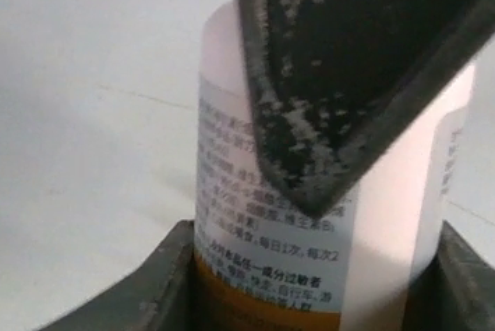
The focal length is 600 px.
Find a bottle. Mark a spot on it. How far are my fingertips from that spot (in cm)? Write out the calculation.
Where the fingertips would meet: pixel (319, 233), depth: about 14.9 cm
Bottle: pixel (307, 291), depth: about 9.9 cm
Ahead = object depth - fingertip depth = 9.9 - 14.9 = -5.0 cm
Right of the fingertips: about -0.1 cm
Down from the fingertips: about 0.3 cm
Total distance = sqrt(ahead^2 + right^2 + down^2) = sqrt((-5.0)^2 + (-0.1)^2 + 0.3^2) = 5.0 cm
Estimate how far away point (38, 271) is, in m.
0.310
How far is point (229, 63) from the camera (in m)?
0.095
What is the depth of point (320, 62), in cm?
7.8
